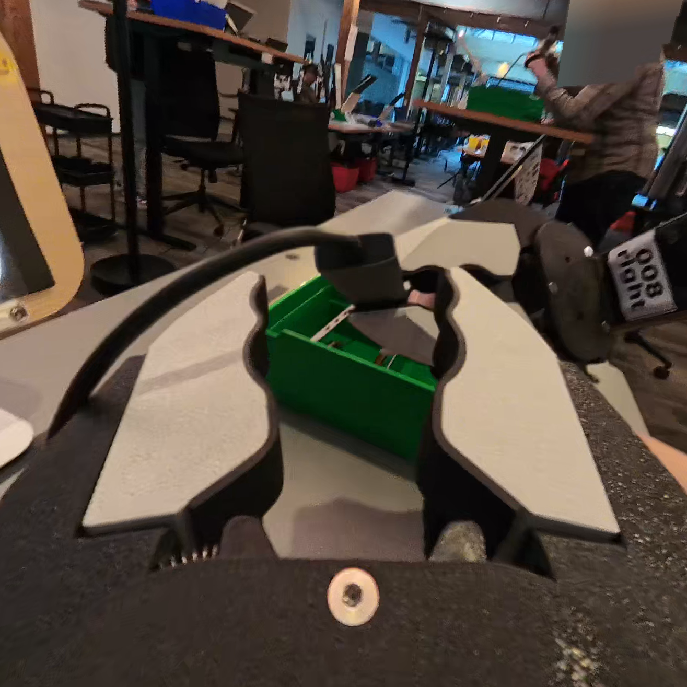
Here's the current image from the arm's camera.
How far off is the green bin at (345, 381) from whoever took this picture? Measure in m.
0.42
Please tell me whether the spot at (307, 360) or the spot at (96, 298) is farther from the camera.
spot at (96, 298)
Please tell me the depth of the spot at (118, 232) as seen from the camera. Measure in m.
2.59
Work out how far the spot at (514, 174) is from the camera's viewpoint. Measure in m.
2.42
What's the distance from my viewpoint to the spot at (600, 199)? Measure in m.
1.87
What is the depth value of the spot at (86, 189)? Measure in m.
3.19
